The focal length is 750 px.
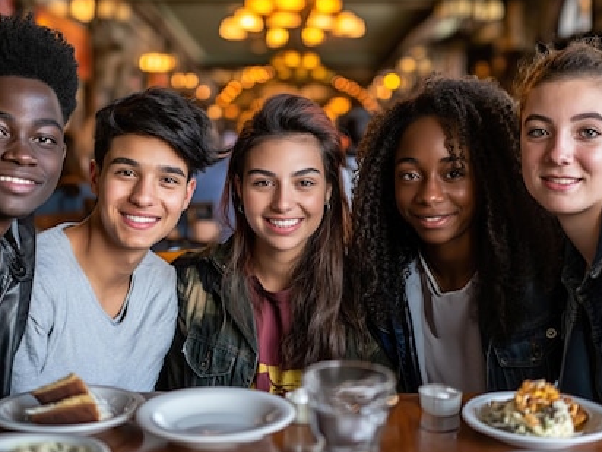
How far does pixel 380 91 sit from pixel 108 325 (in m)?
22.3

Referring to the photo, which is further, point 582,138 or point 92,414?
point 582,138

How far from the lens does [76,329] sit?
6.93 feet

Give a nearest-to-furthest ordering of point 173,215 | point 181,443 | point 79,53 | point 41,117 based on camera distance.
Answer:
point 181,443 → point 41,117 → point 173,215 → point 79,53

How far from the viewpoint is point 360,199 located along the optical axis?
101 inches

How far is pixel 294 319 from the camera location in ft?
7.78

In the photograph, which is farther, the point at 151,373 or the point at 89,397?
the point at 151,373

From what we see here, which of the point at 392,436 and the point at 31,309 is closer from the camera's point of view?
the point at 392,436

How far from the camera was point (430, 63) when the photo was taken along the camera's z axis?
18.5m

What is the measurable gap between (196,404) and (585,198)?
3.68 ft

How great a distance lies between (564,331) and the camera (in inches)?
84.2

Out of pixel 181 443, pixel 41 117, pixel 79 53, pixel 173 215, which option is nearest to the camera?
pixel 181 443

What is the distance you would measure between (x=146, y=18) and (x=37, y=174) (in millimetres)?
13397

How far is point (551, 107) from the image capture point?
1954mm

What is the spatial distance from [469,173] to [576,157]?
1.57 ft

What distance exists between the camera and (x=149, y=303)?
2.26 m

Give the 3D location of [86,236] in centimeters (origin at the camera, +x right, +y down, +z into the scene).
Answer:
(-66, 3, 228)

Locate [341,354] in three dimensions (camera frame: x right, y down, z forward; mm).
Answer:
(123, 395, 2295)

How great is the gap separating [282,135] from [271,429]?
3.90 feet

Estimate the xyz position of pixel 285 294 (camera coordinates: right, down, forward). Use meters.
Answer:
(-0.05, 0.22, 2.42)

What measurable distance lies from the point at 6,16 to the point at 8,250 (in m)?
0.63

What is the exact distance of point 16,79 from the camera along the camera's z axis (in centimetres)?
184

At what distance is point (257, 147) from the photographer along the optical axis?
2.37 metres
